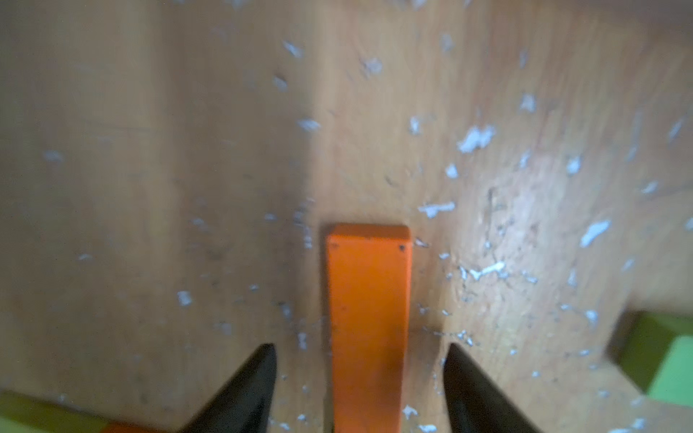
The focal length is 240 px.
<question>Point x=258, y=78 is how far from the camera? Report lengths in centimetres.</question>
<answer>~8.5 cm</answer>
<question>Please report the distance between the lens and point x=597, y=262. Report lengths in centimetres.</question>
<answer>~8.4 cm</answer>
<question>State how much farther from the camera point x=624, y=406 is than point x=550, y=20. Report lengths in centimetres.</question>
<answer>~2.6 cm</answer>
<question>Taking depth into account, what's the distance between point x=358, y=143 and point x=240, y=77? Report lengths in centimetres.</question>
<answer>~4.7 cm</answer>
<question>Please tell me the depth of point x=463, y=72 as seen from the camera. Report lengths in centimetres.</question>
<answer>~7.6 cm</answer>
